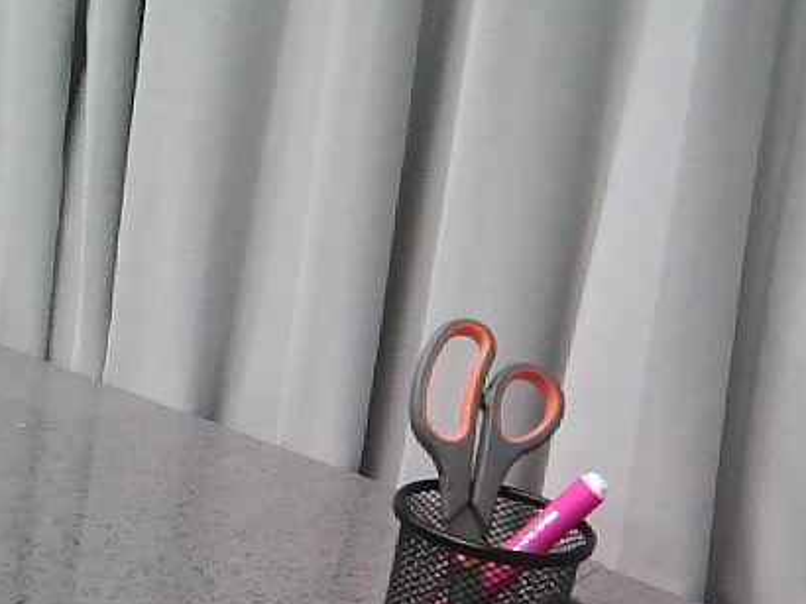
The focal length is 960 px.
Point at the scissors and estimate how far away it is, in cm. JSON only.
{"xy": [478, 445], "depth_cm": 46.1}
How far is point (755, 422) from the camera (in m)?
0.67
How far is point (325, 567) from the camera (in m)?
0.57
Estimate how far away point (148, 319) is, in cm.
82.5
